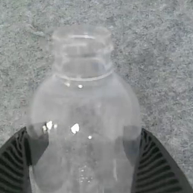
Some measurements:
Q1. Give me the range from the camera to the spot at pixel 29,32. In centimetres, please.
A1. It's about 31.4 cm away.

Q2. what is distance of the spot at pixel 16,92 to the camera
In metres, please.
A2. Looks like 0.278 m.

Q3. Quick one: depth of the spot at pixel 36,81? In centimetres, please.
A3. Close to 28.0 cm.

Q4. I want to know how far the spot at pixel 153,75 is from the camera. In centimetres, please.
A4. That's 26.5 cm.

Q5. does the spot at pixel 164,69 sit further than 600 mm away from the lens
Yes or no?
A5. no

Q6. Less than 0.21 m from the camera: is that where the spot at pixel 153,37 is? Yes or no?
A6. no

